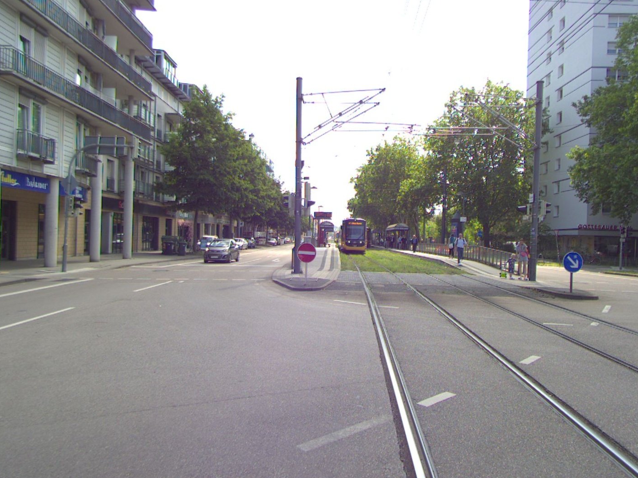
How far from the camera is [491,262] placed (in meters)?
25.5

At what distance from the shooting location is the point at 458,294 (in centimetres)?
1240

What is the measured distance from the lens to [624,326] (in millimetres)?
8460

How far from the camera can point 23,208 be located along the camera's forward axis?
2348cm

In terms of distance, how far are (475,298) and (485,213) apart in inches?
1874

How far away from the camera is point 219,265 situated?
23556 millimetres

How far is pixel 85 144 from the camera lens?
18.7 meters

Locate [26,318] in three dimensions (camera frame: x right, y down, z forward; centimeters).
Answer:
(-558, 146, 846)

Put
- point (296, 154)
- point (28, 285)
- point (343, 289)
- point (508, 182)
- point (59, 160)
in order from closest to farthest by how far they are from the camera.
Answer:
1. point (343, 289)
2. point (28, 285)
3. point (296, 154)
4. point (59, 160)
5. point (508, 182)

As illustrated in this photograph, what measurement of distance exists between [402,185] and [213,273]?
47.4 meters

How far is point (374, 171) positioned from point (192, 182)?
4263 centimetres

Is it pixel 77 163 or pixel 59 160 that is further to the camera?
pixel 77 163

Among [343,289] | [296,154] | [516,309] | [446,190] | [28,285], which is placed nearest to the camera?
[516,309]

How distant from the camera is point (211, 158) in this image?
35.9 meters

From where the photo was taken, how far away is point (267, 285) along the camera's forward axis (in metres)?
13.7

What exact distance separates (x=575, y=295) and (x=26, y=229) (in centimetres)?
2554

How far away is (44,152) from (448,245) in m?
24.9

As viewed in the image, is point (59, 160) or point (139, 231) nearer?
point (59, 160)

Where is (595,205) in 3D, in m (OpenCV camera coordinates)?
(26.96, -3.17, 43.86)

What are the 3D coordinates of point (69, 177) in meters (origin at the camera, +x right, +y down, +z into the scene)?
(-10.42, -2.48, 18.51)

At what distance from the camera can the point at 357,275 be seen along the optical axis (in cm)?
1721

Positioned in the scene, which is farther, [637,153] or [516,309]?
[637,153]

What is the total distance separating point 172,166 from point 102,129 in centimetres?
1392
